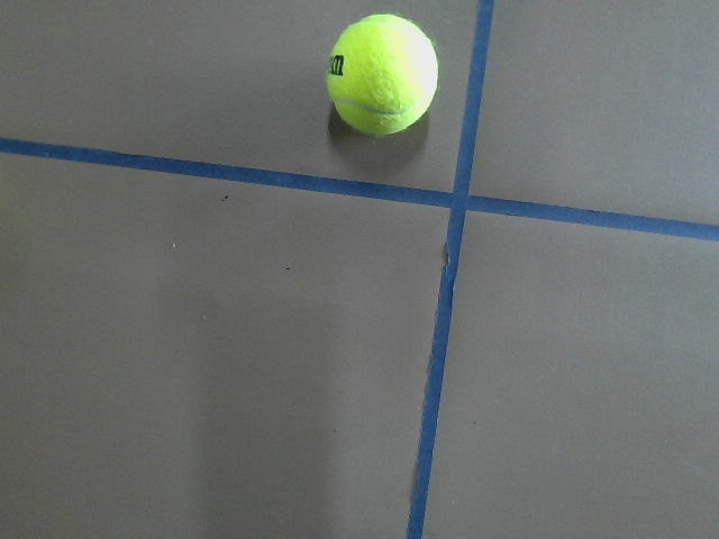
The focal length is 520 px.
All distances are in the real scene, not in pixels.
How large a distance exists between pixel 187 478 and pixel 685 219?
382 mm

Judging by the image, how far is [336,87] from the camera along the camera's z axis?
305 mm

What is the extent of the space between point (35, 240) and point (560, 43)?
38.6 cm

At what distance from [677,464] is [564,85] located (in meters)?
0.27

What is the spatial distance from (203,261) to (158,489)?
162 millimetres

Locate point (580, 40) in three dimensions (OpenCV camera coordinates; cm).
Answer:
(14.7, -15.2, 34.8)

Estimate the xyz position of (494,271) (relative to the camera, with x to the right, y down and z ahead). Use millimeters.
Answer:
(90, 2, 351)

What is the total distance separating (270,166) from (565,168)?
0.20 metres

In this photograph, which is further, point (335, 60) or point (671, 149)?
point (671, 149)

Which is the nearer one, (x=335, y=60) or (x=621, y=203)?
(x=335, y=60)

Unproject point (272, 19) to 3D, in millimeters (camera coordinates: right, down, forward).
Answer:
(-61, -171, 357)

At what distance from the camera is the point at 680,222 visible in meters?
0.34

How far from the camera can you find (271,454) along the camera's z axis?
0.36m

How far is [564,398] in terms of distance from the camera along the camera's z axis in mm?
349

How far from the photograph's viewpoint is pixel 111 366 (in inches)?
14.27

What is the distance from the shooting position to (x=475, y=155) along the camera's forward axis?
0.35m

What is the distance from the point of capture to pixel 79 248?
1.192 feet

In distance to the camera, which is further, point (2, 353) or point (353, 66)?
point (2, 353)

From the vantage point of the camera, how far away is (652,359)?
346mm

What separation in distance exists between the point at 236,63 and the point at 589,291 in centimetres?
28.6

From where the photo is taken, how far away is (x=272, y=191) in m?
0.36
